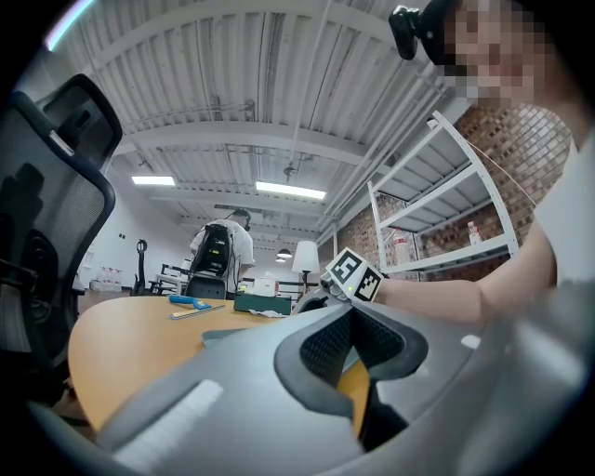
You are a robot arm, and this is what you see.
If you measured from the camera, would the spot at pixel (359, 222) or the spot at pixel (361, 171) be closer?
The spot at pixel (361, 171)
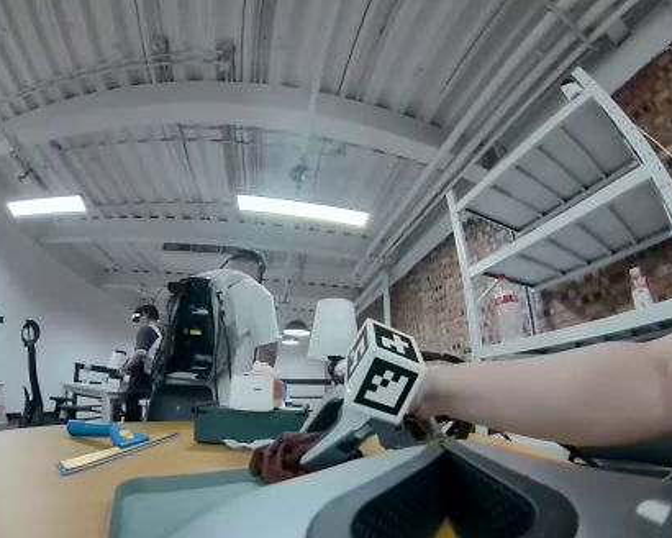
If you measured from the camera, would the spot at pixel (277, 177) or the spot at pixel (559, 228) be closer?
The spot at pixel (559, 228)
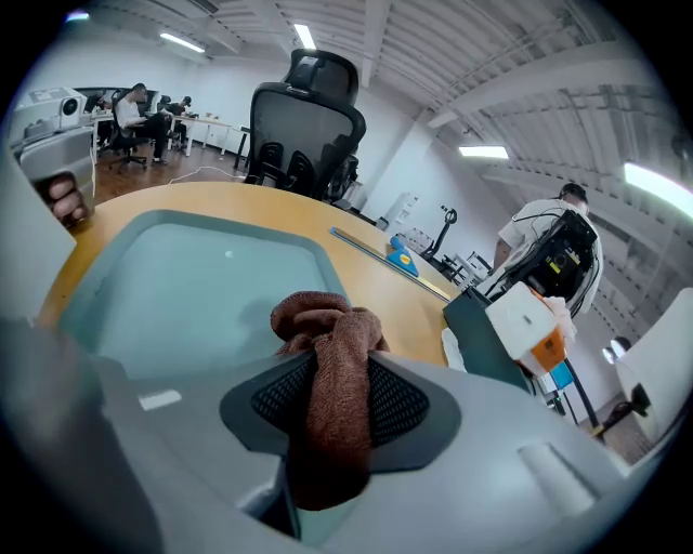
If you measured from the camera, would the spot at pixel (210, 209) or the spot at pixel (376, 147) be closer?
The spot at pixel (210, 209)
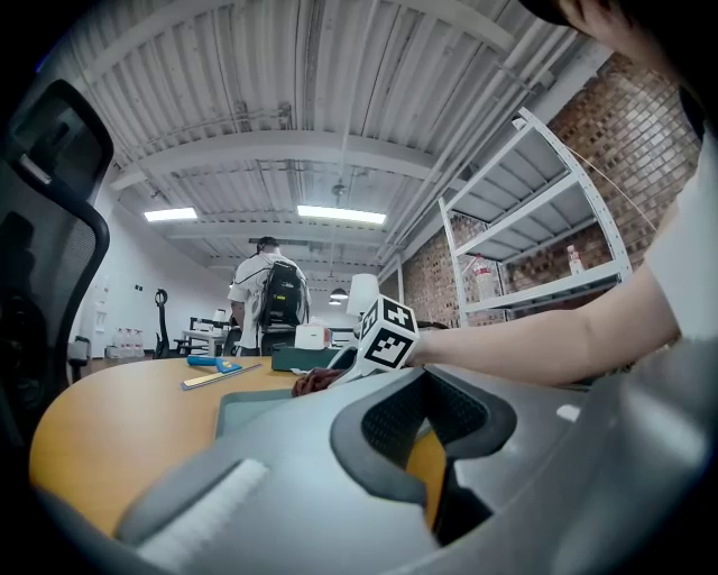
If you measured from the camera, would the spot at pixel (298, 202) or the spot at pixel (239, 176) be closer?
The spot at pixel (239, 176)
